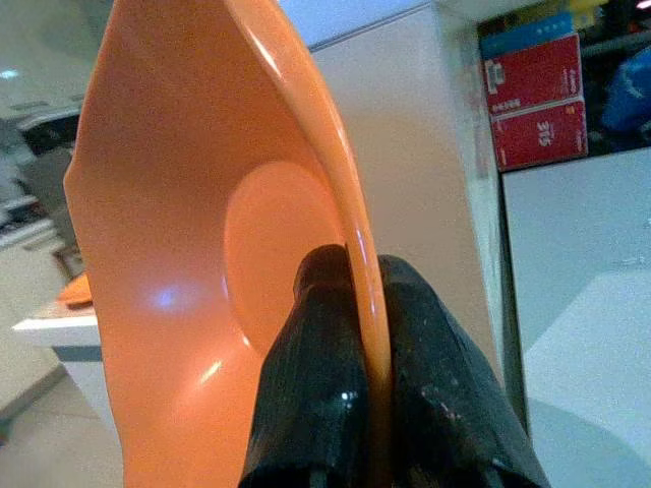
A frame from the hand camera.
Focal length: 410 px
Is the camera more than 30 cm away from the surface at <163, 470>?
No
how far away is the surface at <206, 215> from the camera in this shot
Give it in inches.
About 6.9 in.
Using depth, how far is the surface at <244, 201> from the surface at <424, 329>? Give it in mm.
~113 mm
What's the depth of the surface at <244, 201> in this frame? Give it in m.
The surface at <244, 201> sits about 0.161 m away.
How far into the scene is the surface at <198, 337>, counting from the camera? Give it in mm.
It's about 189 mm away.
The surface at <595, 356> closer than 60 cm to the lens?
Yes
